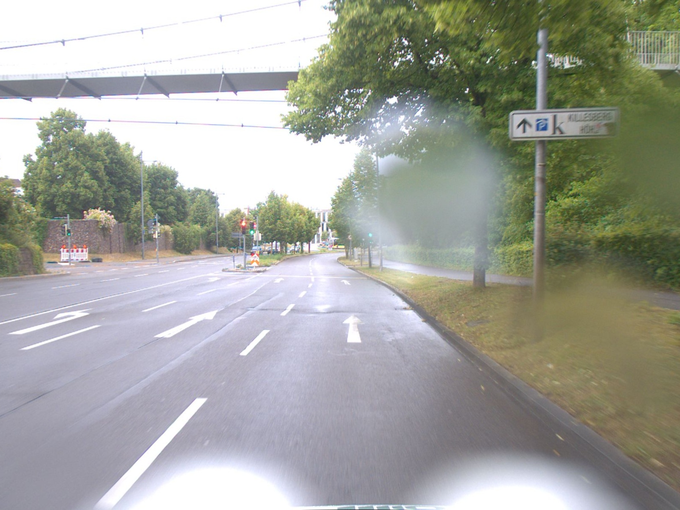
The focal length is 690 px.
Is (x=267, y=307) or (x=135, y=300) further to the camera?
(x=135, y=300)

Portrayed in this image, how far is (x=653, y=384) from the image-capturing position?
6020 mm

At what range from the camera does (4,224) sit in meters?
32.7

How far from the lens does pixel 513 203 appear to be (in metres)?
33.9

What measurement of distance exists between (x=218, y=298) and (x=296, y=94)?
22.2 ft

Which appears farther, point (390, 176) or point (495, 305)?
point (390, 176)

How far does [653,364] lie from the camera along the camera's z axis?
6609 millimetres

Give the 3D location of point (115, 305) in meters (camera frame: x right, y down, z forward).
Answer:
(-5.78, 1.23, 17.83)

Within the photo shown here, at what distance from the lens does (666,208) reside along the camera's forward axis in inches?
687

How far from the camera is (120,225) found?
2694 inches

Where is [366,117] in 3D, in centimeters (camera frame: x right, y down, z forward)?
(57, -277, 1445)

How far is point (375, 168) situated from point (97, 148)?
38.6m

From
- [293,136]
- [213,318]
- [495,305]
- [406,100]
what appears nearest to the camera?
[495,305]

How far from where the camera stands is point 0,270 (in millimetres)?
29688

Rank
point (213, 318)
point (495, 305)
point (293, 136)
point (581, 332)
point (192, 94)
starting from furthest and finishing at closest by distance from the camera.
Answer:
1. point (192, 94)
2. point (293, 136)
3. point (213, 318)
4. point (495, 305)
5. point (581, 332)

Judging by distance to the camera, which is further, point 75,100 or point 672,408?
point 75,100

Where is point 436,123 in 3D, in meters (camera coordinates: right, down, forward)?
(1.98, -2.56, 13.97)

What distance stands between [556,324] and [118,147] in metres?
73.4

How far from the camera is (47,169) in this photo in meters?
67.6

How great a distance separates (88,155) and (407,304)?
59723mm

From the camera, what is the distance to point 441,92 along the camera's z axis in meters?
14.1

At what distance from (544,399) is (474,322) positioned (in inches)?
228

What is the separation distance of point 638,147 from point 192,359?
29343 millimetres
